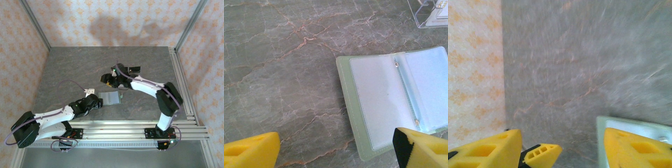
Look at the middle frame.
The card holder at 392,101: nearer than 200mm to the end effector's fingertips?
Yes.
